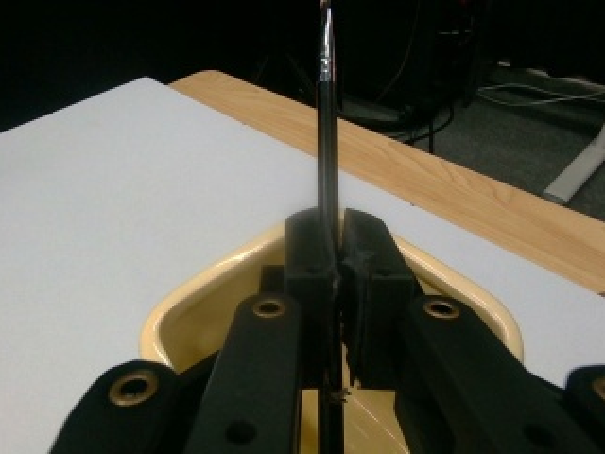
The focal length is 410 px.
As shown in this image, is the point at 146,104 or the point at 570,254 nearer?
the point at 570,254

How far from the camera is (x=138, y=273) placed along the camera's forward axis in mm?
275

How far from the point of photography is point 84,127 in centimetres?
43.6

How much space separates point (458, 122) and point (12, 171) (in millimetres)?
1592

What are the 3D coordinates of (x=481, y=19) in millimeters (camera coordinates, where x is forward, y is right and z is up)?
(1597, 687, 798)

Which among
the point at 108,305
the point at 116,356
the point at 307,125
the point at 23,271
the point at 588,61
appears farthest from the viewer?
the point at 588,61

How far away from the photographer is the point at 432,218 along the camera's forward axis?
0.30 m

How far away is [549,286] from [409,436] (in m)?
0.22

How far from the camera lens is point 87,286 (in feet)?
0.88

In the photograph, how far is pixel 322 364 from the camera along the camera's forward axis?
0.08 metres

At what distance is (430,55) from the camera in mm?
1449

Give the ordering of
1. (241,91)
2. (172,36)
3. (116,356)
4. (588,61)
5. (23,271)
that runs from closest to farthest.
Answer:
(116,356)
(23,271)
(241,91)
(172,36)
(588,61)

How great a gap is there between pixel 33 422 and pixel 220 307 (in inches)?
5.95

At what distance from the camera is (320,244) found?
0.299ft

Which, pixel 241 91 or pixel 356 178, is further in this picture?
pixel 241 91

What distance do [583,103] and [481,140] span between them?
1.778 feet

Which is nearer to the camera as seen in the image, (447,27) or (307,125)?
(307,125)

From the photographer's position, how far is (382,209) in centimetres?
31.3

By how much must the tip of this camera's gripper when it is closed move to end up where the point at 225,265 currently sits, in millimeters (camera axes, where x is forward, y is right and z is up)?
(16, -29, -4)

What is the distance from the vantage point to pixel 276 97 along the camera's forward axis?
51.1 centimetres

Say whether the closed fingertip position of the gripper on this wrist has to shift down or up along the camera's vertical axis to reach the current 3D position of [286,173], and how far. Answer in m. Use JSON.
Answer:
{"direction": "up", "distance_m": 0.055}

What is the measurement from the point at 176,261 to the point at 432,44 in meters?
1.42

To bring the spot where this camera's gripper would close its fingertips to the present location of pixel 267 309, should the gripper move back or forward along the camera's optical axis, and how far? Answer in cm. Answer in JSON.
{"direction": "back", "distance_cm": 3.7}

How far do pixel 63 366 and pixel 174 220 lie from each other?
0.418ft

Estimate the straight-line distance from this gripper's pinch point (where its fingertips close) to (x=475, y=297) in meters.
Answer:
0.04

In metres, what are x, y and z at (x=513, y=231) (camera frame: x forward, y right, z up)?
(0.318, 0.161, -0.004)

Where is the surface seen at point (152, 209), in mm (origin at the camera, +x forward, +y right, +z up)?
(326, -121, 15)
